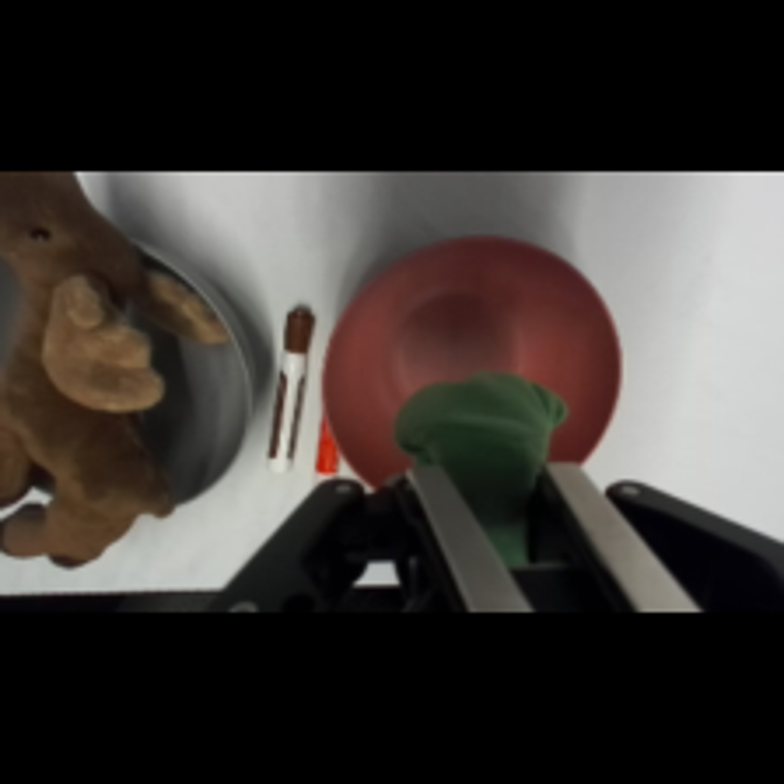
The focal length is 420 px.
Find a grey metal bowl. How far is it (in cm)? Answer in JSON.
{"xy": [218, 411], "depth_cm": 30.9}
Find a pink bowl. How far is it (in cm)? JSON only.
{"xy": [474, 341], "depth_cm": 29.0}
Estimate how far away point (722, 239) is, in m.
0.27
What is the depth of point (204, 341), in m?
0.25
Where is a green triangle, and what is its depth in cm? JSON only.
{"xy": [481, 435], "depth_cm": 12.7}
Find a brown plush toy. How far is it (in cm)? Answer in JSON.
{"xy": [78, 369], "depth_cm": 18.4}
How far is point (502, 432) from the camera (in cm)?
12.7
